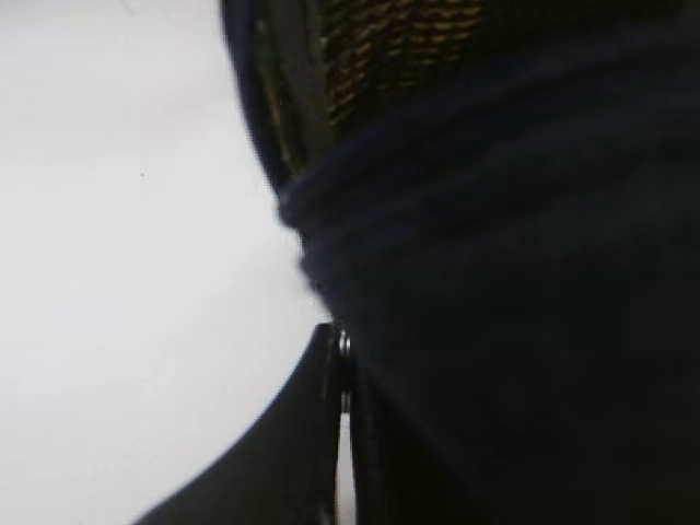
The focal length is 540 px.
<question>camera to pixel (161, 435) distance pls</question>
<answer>6.6 in</answer>
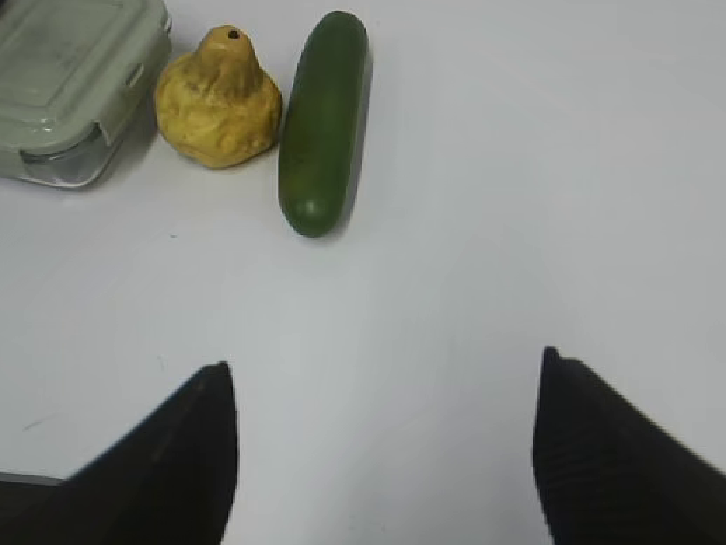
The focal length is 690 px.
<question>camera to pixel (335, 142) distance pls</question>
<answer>15.6 in</answer>
